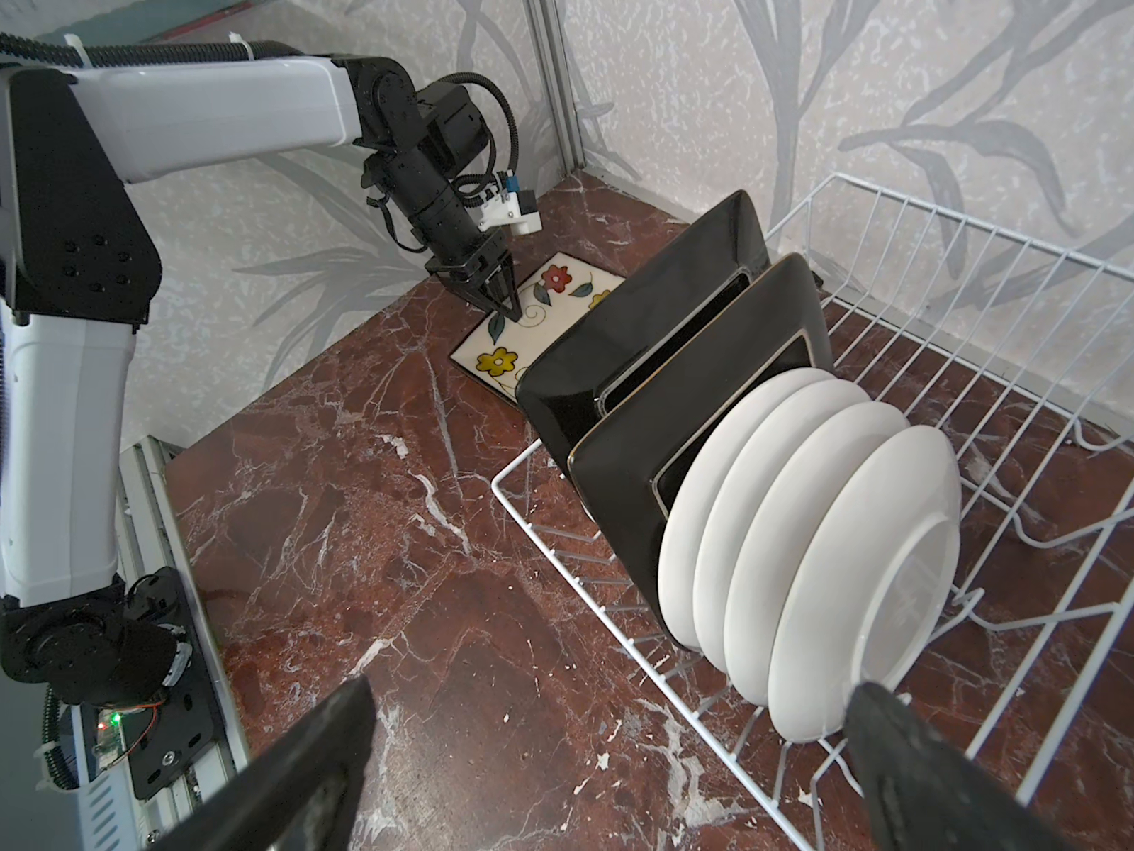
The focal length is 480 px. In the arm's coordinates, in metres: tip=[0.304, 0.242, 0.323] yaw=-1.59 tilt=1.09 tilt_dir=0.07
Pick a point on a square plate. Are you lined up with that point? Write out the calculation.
Square plate: at (632, 459)
Spot straight below the gripper: (673, 766)
Offset right in the image ≈ -0.001 m
Offset up in the image ≈ 0.123 m
Image right, in the arm's axes = (cos(yaw), sin(yaw)) = (cos(-1.59), sin(-1.59)) = (-0.019, -1.000)
Image up, in the arm's axes = (-sin(yaw), cos(yaw)) = (1.000, -0.019)
Move = offset right · image right + offset up · image up = -0.001 · (-0.019, -1.000) + 0.123 · (1.000, -0.019) = (0.123, -0.001) m
New position = tip + move = (0.304, 0.242) + (0.123, -0.001) = (0.427, 0.241) m
Length of the move = √(0.123² + (-0.001)²) = 0.123 m
Lined up (within 0.02 m)? 0.123 ≥ 0.02, so no
